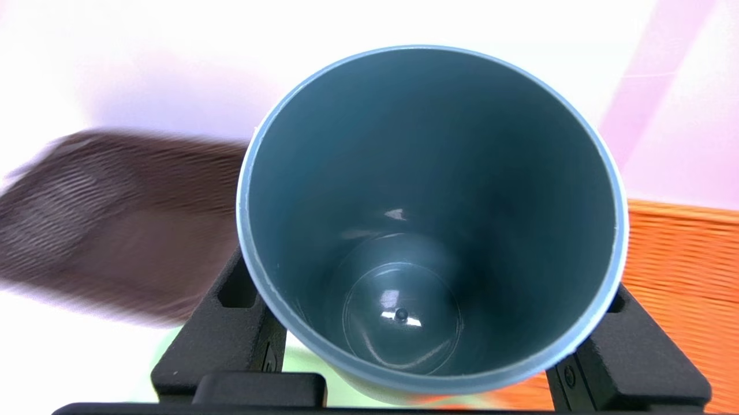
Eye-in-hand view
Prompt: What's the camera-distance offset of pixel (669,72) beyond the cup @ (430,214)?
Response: ~10.2 centimetres

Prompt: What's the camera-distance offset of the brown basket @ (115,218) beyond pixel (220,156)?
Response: ~7.7 centimetres

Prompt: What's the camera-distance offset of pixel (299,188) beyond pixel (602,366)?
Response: ~3.3 centimetres

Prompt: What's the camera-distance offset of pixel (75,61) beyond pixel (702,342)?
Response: ~4.8 centimetres

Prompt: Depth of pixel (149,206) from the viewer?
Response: ~48.8 centimetres

